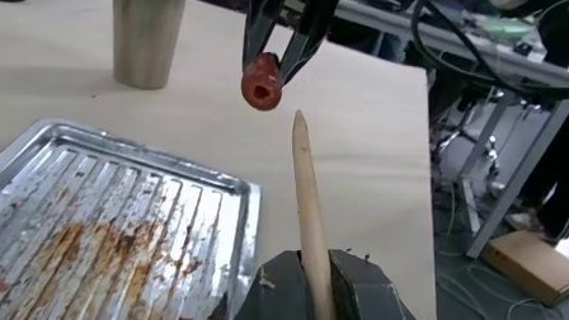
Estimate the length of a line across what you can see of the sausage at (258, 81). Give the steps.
Actual span ≈ 1.8 cm
Endpoints: (241, 81), (280, 81)
Span in pixels = 280 − 241 = 39 px
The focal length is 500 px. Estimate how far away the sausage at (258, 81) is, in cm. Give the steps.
Distance from the camera = focal length × actual span / span in pixels = 500 × 1.8 / 39 = 23.1 cm
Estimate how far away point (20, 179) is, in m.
0.28
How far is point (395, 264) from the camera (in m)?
0.33
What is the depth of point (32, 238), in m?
0.25
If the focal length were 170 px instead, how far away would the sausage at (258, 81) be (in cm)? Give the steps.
Distance from the camera = focal length × actual span / span in pixels = 170 × 1.8 / 39 = 7.8 cm
